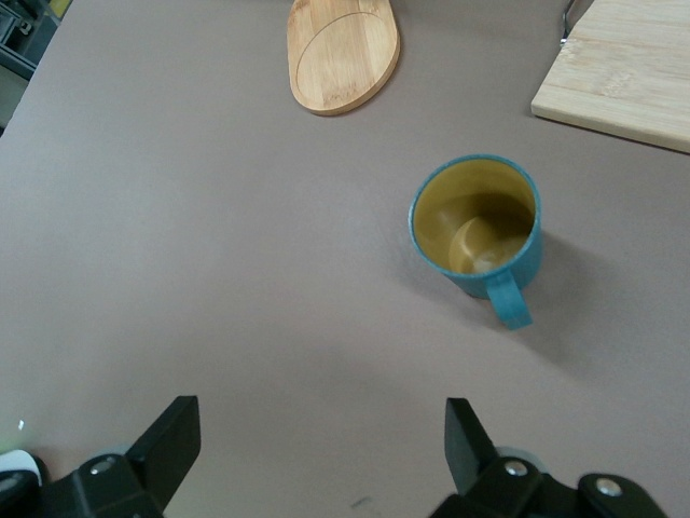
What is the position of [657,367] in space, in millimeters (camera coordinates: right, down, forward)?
(207, 70, 278)

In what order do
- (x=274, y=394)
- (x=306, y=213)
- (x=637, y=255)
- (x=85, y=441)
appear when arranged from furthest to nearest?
(x=85, y=441), (x=306, y=213), (x=274, y=394), (x=637, y=255)

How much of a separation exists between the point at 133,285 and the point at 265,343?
0.24 metres

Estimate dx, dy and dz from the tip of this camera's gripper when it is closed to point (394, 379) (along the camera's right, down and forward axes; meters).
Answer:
(0.049, 0.037, 0.193)

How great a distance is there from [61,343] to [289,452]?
0.41 meters

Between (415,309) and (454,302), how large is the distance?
3.4cm

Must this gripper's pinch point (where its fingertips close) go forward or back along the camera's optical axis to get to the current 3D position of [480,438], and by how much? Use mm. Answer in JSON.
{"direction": "back", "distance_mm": 44}

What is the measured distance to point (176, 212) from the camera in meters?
0.55

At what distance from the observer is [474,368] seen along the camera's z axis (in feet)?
1.08

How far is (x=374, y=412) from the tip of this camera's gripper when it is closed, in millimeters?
207

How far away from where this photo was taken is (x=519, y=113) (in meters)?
0.37

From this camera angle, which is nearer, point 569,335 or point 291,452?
point 569,335

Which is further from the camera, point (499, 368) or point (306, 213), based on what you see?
point (306, 213)

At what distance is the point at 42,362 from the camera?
595mm

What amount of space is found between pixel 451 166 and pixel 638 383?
0.19m

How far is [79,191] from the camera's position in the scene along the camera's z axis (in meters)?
0.67

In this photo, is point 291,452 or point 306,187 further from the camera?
point 306,187

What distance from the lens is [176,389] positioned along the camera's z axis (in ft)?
1.53

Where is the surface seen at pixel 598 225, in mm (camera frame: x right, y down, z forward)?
(192, -30, 318)

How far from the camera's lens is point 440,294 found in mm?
359

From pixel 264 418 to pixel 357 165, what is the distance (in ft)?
0.88

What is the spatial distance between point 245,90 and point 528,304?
443mm

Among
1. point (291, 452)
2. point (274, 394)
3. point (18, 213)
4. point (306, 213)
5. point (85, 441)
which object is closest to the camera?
point (291, 452)

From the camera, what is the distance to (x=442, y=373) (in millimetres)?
340

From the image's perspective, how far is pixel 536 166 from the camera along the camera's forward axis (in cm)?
35.2

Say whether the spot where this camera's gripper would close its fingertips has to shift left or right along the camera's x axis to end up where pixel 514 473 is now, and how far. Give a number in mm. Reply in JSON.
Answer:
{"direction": "right", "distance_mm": 51}

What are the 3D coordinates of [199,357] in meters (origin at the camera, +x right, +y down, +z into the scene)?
(-0.165, 0.104, 0.462)
